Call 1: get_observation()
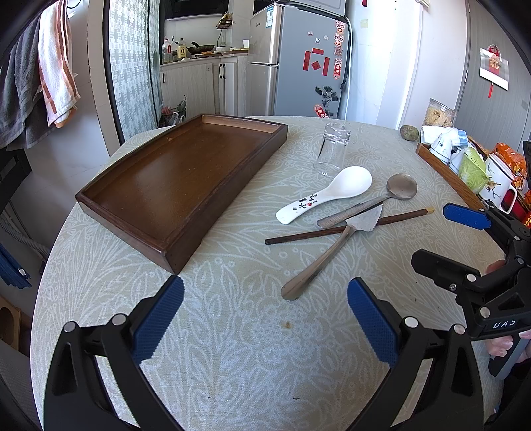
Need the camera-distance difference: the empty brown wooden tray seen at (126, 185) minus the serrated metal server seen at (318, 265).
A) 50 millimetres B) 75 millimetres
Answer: A
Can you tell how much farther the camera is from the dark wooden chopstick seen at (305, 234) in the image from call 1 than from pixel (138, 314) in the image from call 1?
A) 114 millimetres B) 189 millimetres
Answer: A
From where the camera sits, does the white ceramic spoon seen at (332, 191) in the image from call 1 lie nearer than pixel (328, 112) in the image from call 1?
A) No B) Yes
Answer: B
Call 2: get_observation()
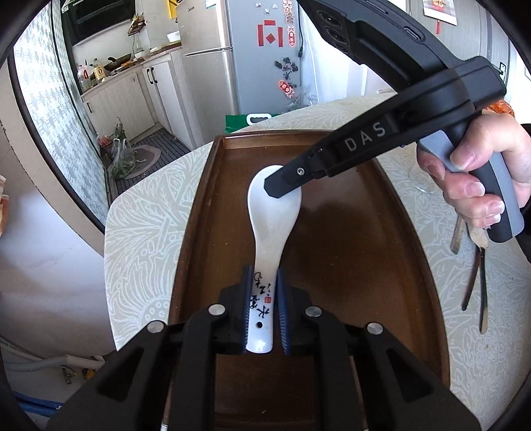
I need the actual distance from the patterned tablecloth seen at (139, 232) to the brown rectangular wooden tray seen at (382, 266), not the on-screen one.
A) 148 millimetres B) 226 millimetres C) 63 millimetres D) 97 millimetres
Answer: B
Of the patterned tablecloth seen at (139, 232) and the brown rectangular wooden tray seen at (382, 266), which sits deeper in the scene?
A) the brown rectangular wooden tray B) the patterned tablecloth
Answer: B
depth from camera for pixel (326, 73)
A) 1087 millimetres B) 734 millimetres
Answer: B
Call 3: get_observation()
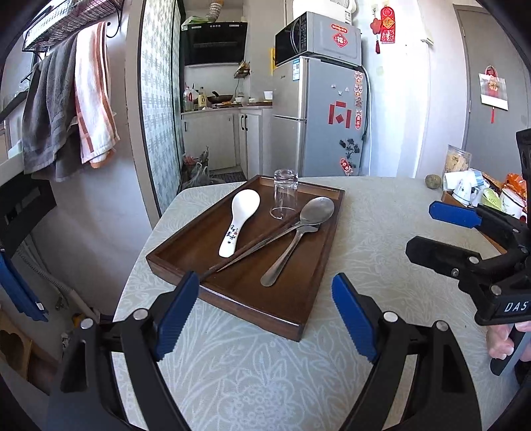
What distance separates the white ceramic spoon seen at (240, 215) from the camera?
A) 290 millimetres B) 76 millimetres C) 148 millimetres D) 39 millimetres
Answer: A
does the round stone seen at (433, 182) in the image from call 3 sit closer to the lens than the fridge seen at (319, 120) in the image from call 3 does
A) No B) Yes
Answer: B
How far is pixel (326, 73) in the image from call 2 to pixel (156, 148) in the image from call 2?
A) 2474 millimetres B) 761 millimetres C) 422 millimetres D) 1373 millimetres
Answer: D
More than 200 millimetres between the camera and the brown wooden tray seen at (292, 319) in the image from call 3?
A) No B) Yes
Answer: A
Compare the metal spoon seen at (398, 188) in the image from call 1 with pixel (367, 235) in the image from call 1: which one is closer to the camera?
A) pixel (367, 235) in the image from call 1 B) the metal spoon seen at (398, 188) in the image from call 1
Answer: A
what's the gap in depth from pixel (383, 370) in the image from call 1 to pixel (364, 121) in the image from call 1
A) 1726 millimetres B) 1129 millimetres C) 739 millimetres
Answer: C
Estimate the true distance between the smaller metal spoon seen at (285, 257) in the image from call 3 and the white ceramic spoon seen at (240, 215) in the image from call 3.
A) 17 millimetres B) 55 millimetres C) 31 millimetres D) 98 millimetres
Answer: D
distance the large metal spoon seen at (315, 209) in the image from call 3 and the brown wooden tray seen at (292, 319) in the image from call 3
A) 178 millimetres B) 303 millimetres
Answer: A
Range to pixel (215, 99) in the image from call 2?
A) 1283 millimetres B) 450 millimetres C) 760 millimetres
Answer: C
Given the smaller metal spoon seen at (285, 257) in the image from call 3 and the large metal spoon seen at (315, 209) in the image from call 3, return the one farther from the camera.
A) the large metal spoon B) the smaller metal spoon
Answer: A
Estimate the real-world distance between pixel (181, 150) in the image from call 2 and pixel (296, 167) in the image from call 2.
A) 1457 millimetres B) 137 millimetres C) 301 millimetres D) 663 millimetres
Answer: A
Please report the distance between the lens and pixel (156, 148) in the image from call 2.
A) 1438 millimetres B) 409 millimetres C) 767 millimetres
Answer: A
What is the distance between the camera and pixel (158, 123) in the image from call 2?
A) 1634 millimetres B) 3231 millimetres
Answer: A
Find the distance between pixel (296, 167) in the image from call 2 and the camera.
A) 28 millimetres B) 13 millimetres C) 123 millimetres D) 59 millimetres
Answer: C
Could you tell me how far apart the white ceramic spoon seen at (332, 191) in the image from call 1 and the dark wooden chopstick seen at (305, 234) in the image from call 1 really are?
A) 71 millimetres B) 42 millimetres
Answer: A
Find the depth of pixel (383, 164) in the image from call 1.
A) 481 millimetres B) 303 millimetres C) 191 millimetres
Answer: B
